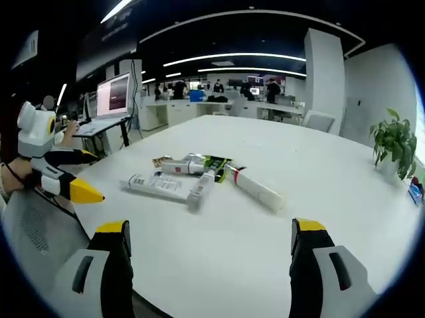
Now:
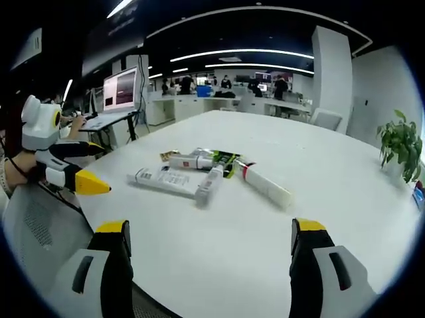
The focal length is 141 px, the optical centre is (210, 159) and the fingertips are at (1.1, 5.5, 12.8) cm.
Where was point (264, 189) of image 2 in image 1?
[255, 193]
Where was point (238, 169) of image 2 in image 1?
[230, 173]
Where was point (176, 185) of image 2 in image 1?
[169, 190]
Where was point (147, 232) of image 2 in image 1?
[142, 237]
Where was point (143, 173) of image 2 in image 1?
[136, 179]
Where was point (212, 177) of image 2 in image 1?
[203, 182]
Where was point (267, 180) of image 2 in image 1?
[258, 184]
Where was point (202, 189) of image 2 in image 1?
[193, 194]
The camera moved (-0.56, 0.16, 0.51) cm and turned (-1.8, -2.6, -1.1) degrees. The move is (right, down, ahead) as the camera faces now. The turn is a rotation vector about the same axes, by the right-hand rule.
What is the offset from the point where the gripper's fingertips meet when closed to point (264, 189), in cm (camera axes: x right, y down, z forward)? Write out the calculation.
Match in image 1: (255, 193)
Lens distortion: small
With the camera's turn undone = (255, 193) rotated by (1.8, 2.6, 1.1) degrees = (261, 190)
Disparity in x = 261 − 264 = -3 px, too small to triangulate
Depth ≈ 27.1 cm
Right of the camera ≈ 11.1 cm
Down from the camera ≈ 6.2 cm
Offset = (right, down, depth) − fingertips = (11.1, 6.2, 27.1) − (1.1, 5.5, 12.8) = (10.0, 0.7, 14.3) cm
Between the fingers? no
